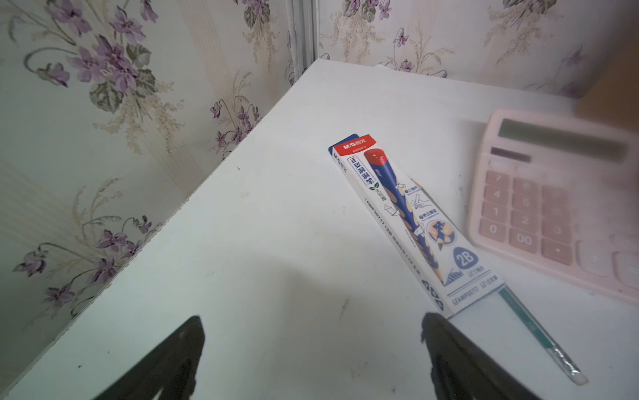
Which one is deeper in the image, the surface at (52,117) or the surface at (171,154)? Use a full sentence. Checking the surface at (171,154) against the surface at (52,117), the farther from the camera turns out to be the surface at (171,154).
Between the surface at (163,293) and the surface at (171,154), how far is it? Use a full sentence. The Euclidean distance from the surface at (171,154) to the surface at (163,293) measures 16.4 cm.
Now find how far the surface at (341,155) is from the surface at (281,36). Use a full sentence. A string stretched from the surface at (281,36) to the surface at (341,155) would measure 28.4 cm.
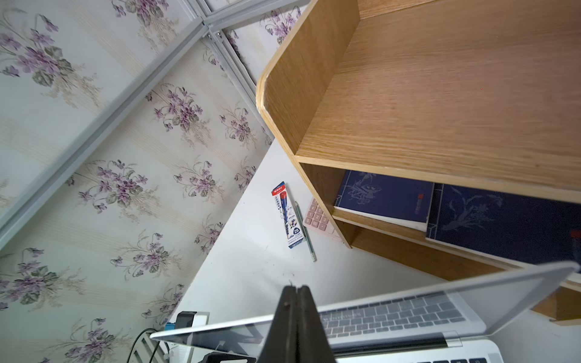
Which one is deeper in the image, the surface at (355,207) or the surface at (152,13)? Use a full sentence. Checking the surface at (152,13) against the surface at (355,207), the farther from the camera turns out to be the surface at (152,13).
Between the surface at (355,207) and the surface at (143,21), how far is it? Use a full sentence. The Euclidean distance from the surface at (143,21) to the surface at (355,207) measures 60.7 cm.
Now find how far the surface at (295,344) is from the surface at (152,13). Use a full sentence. A string stretched from the surface at (152,13) to the surface at (295,344) would measure 68.0 cm.
